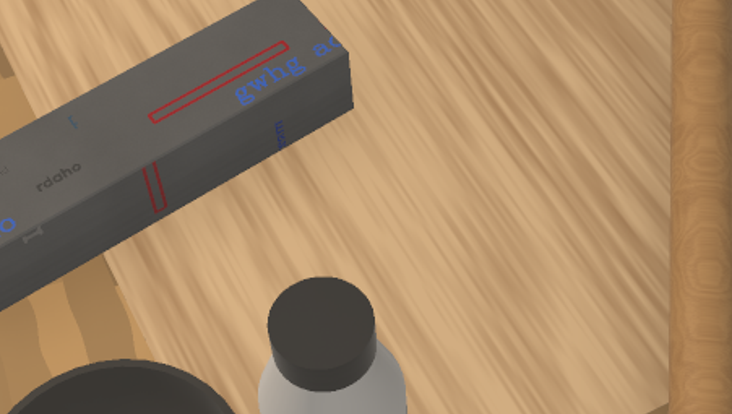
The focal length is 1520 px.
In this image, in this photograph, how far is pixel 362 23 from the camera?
26.15 inches

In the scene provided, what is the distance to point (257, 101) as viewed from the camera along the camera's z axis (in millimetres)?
594

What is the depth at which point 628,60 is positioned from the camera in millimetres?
644

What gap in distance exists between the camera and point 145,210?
598 mm

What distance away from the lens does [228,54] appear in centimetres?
60.9

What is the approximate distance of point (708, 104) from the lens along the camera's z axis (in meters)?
0.596

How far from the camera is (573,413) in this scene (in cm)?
55.2
